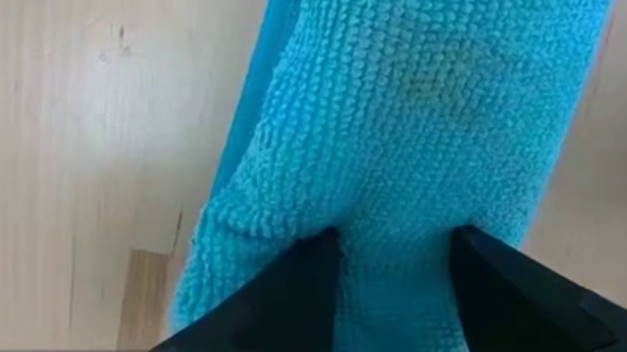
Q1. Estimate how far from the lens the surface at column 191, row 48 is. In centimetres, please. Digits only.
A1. 10

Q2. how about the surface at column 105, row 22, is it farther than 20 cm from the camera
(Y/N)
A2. N

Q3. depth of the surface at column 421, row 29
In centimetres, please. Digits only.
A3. 9

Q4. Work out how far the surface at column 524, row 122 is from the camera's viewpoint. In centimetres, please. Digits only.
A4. 10

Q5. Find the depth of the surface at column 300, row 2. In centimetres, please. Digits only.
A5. 10

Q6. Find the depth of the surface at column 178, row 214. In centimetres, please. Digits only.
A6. 11

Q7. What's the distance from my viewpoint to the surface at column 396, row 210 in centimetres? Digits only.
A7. 10

